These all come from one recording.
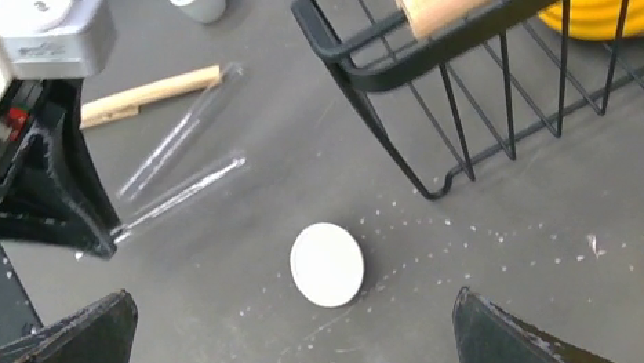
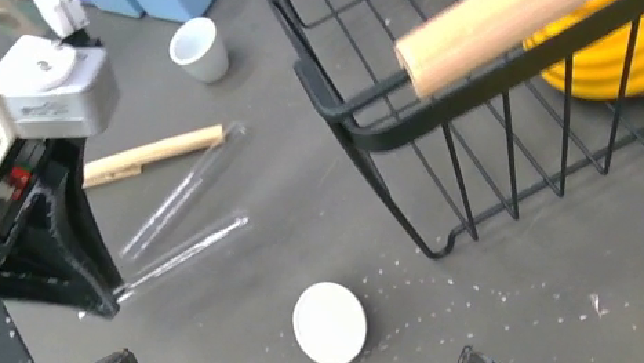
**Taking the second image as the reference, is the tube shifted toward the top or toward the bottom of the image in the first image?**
toward the top

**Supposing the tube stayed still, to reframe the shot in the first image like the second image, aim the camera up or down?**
up

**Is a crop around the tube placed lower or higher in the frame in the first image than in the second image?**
higher

